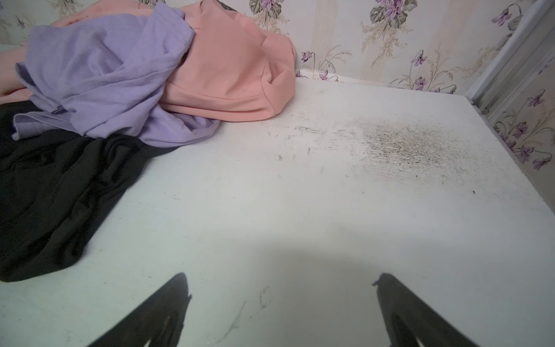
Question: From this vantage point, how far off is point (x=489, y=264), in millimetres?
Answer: 172mm

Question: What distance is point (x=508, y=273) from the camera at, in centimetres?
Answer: 16.7cm

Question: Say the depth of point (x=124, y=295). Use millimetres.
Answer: 154mm

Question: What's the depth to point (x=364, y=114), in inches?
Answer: 12.2in

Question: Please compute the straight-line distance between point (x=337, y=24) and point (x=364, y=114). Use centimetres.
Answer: 17.7cm

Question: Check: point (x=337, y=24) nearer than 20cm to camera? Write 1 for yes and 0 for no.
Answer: 0

